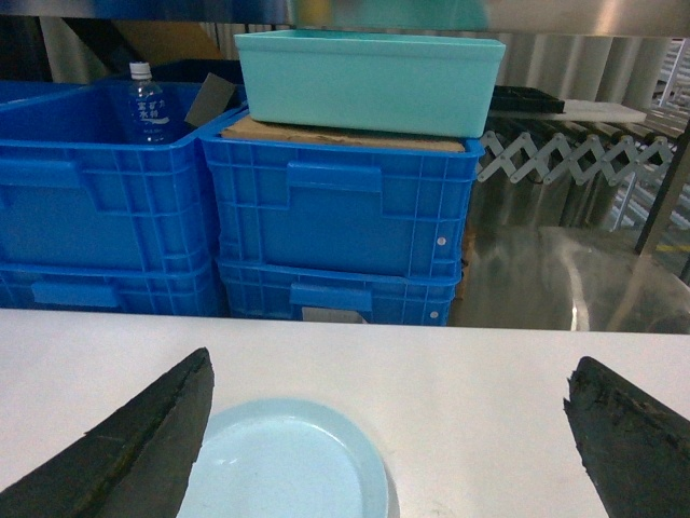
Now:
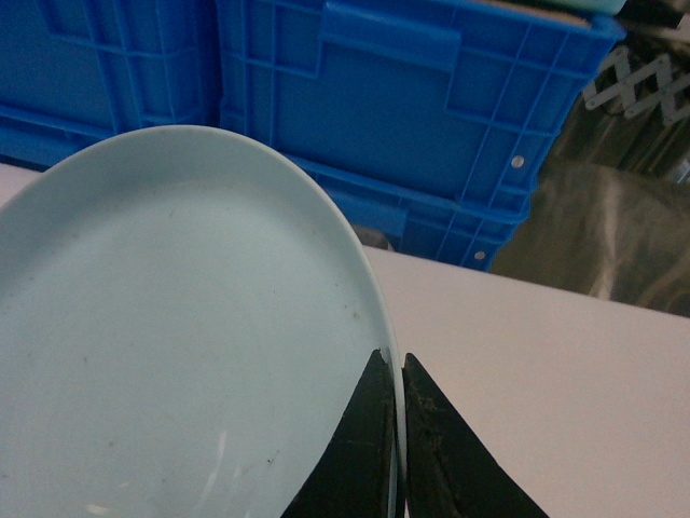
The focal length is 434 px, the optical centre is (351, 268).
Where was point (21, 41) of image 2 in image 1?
[76, 220]
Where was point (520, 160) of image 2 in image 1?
[442, 239]
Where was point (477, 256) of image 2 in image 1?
[432, 315]
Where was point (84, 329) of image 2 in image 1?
hidden
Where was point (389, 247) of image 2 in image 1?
[363, 321]
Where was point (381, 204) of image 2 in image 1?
[350, 289]
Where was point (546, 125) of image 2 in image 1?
[453, 214]
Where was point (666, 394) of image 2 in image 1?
hidden
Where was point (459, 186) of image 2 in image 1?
[405, 265]
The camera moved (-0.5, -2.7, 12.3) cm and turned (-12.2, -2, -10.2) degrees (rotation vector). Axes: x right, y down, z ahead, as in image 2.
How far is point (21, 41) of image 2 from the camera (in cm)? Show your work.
Match in image 1: (76, 220)
Lens distortion: small
With the camera's turn undone = (76, 220) rotated by (12.2, 2, 10.2) degrees = (103, 76)
Parallax in x = 103 − 21 = 82 px
Pixels from centre = 103 − 351 = -248 px
Depth = (focal length × move right − pixels from centre × move ahead) / parallax = (434 × (-0.5) − (-248) × 12.3) / 82 = (-217 − (-3050.4)) / 82 = 2833.4 / 82 = 34.6 cm
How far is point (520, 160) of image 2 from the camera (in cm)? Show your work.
Match in image 1: (442, 239)
Lens distortion: small
With the camera's turn undone = (442, 239) rotated by (12.2, 2, 10.2) degrees = (474, 162)
Parallax in x = 474 − 520 = -46 px
Pixels from centre = 474 − 351 = 123 px
Depth = (focal length × move right − pixels from centre × move ahead) / parallax = (434 × (-0.5) − 123 × 12.3) / (-46) = (-217 − 1512.9) / (-46) = -1729.9 / (-46) = 37.6 cm
